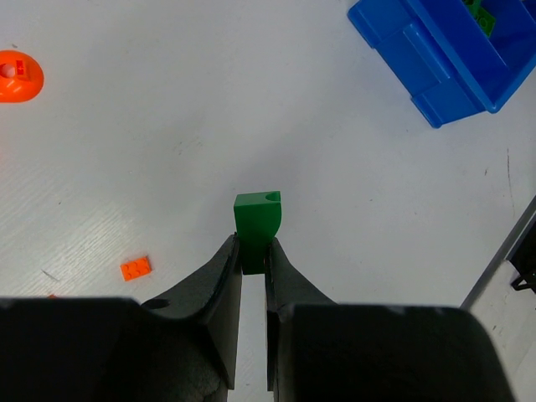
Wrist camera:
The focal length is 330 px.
[request] The round orange plastic lego at 21,73 stays where it is. Does the small green lego at 257,211 need to move up or down in the image to get there?
[reply] up
[request] The round orange plastic lego at 21,73 is where the small green lego at 257,211 needs to go. Does it have to move closer to the camera or farther from the camera?
[reply] farther
[request] Horizontally speaking, does the round orange plastic lego at 21,73 need to move left or right to be in the middle of the image?
[reply] right
